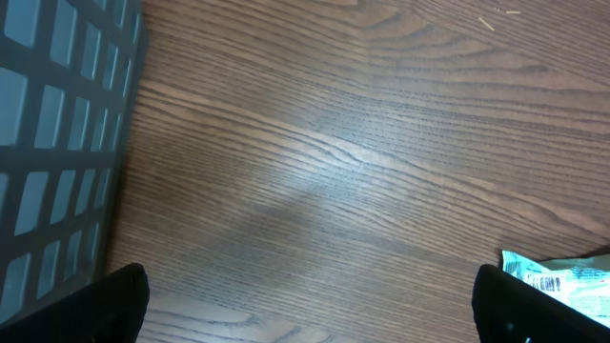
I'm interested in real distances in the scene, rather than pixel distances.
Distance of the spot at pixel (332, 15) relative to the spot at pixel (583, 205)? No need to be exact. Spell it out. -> Twenty-nine centimetres
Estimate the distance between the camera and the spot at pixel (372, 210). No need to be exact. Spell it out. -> Twenty-seven centimetres
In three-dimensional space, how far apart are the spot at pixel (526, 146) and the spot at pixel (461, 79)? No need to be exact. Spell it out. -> Nine centimetres
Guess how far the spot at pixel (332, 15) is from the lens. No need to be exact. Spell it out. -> Twenty-seven centimetres
